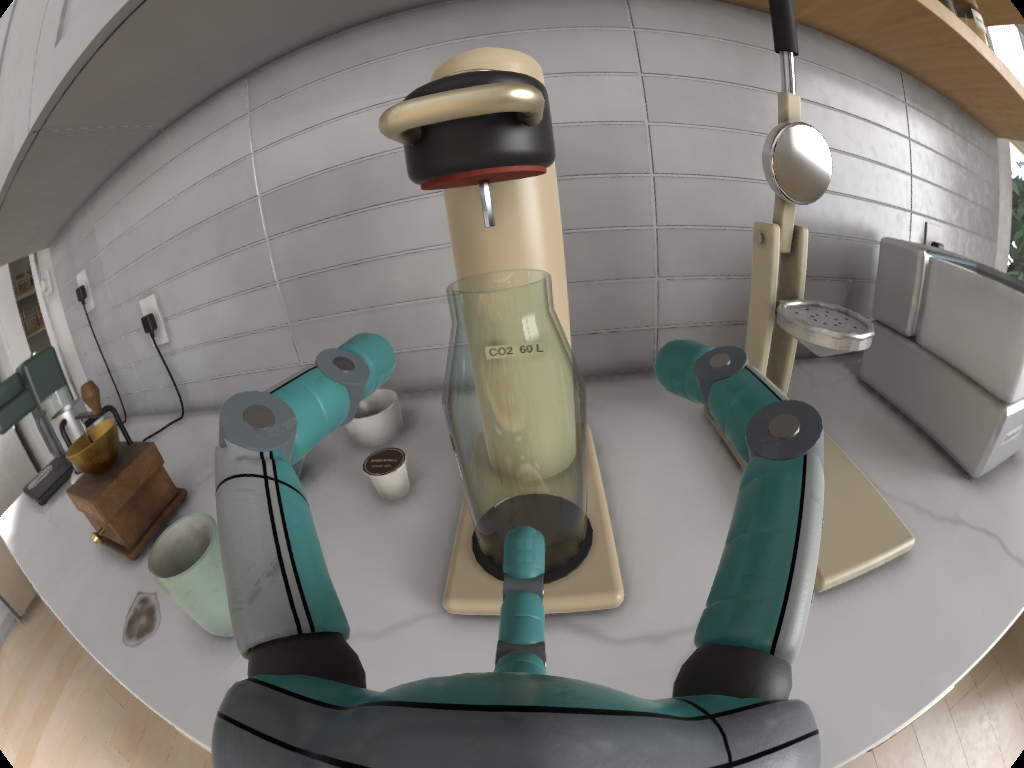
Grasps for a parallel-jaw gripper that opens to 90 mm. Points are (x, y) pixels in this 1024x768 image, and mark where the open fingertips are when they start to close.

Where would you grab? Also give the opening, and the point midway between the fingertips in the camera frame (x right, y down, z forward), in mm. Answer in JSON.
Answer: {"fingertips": [[363, 493], [421, 471]], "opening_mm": 71, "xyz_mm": [-134, 111, 402]}

